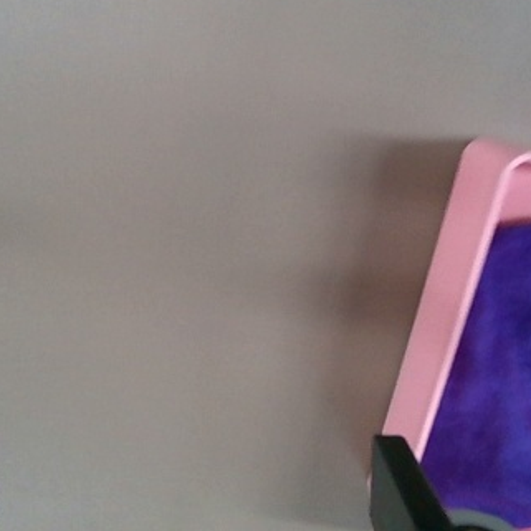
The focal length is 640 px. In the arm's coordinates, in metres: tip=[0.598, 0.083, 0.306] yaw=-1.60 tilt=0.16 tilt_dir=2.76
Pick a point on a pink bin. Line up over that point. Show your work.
Pink bin: pixel (447, 296)
Where the gripper would land: (236, 186)
Error right in the picture ≈ 0.137 m
Error up in the picture ≈ -0.057 m
Picture right, in the arm's axes = (cos(yaw), sin(yaw)) = (cos(-1.60), sin(-1.60)) = (-0.029, -1.000)
Picture up, in the arm's axes = (-sin(yaw), cos(yaw)) = (1.000, -0.029)
Move = error right · picture right + error up · picture up = 0.137 · (-0.029, -1.000) + (-0.057) · (1.000, -0.029) = (-0.061, -0.135) m
Target = tip + move = (0.598, 0.083) + (-0.061, -0.135) = (0.537, -0.052) m
Length of the move = √((-0.061)² + (-0.135)²) = 0.148 m
Lined up before the move (within 0.02 m)? 0.148 ≥ 0.02, so no
